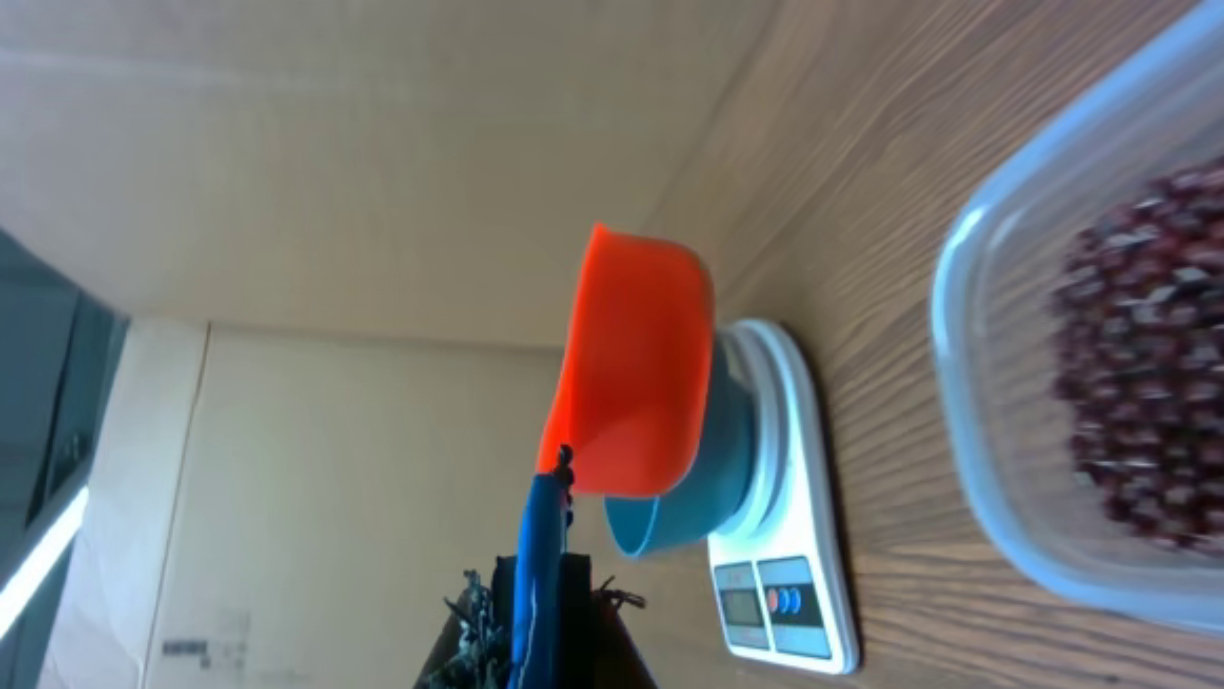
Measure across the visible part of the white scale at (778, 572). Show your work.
Physical span ≈ 21.0 cm
Opposite edges: (737, 323), (794, 666)
Span in pixels = √((794 − 737)² + (666 − 323)²) = 348 px
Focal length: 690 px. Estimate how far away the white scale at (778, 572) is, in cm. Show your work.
Distance = focal length × physical span / span in pixels = 690 × 21.0 / 348 = 41.6 cm
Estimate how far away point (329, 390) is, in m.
1.20
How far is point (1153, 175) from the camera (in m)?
0.17
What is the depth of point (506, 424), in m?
1.25
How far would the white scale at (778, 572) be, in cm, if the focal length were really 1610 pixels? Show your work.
Distance = focal length × physical span / span in pixels = 1610 × 21.0 / 348 = 97.2 cm
